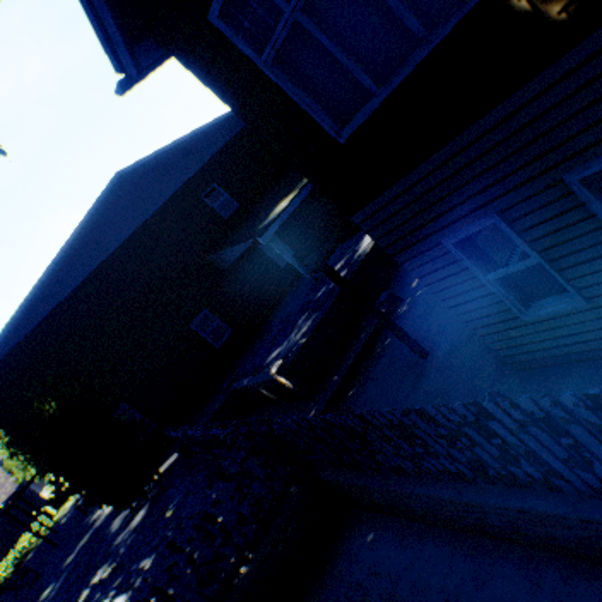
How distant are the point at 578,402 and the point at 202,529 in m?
6.96

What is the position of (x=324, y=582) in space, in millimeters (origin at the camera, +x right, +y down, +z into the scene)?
(413, 4350, 8858)

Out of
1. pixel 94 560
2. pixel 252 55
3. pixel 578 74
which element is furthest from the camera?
pixel 94 560

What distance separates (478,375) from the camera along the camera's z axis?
9.08 m

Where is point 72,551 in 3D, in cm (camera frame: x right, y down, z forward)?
(-939, 1040, 2500)

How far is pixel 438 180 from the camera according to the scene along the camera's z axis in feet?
19.8

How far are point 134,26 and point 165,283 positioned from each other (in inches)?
720

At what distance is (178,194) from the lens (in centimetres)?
2564

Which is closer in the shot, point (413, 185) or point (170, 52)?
point (413, 185)

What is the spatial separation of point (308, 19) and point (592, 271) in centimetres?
404

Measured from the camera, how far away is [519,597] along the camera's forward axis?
18.3 feet

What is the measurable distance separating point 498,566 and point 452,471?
4.55 ft

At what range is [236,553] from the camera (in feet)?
29.3

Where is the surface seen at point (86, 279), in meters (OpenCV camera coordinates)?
(-8.61, -0.97, 23.45)

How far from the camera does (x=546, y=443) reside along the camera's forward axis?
13.1 ft

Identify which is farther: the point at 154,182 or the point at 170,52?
the point at 154,182

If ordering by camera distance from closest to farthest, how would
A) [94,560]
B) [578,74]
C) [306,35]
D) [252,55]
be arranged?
[578,74] < [252,55] < [306,35] < [94,560]

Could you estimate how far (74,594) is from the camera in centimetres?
1852

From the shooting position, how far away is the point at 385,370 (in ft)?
41.5

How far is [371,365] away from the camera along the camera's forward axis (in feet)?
44.7

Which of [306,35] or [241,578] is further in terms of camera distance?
[241,578]

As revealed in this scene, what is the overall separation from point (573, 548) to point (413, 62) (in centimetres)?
486

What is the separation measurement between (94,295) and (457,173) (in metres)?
20.3
